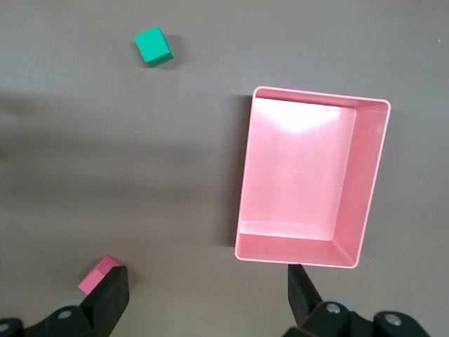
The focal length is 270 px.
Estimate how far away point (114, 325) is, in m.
0.13
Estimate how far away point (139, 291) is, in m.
0.64
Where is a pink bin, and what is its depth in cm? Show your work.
Pixel: (316, 143)
Endpoints: (244, 171), (373, 186)
Apparent size = √((373 − 244)² + (186 − 171)²) = 130 px
Actual size ≈ 25.2 cm
Distance = focal length × actual size ÷ apparent size = 270 × 25.2 ÷ 130 = 52.3 cm
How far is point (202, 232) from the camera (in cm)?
61.4
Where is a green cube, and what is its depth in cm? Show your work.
Pixel: (153, 47)
Endpoints: (141, 53), (165, 42)
Apparent size = √((165 − 141)² + (53 − 42)²) = 26 px
Actual size ≈ 4.8 cm
Distance = focal length × actual size ÷ apparent size = 270 × 4.8 ÷ 26 = 49.8 cm
